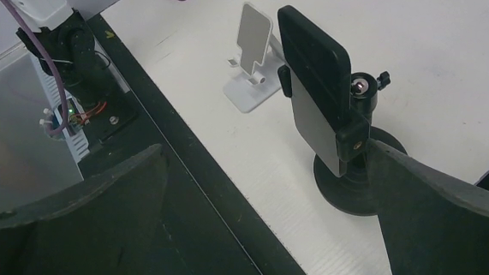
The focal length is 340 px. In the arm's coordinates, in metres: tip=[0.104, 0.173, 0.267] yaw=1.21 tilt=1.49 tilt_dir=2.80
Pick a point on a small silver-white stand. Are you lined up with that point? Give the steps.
Small silver-white stand: at (259, 59)
Going straight down, the gripper lands at: (320, 258)
Gap right in the picture ≈ -0.052 m
Gap up in the picture ≈ 0.235 m
Picture right, in the arm's axes = (cos(yaw), sin(yaw)) = (cos(1.21), sin(1.21)) = (0.353, 0.936)
Picture up, in the arm's axes = (-sin(yaw), cos(yaw)) = (-0.936, 0.353)
Move = gap right × picture right + gap up × picture up = -0.052 × (0.353, 0.936) + 0.235 × (-0.936, 0.353) = (-0.238, 0.034) m
Target = tip + move = (0.104, 0.173) + (-0.238, 0.034) = (-0.134, 0.207) m
Distance to move = √((-0.238)² + 0.034²) = 0.240 m
Lined up (within 0.02 m)? 0.240 ≥ 0.02, so no
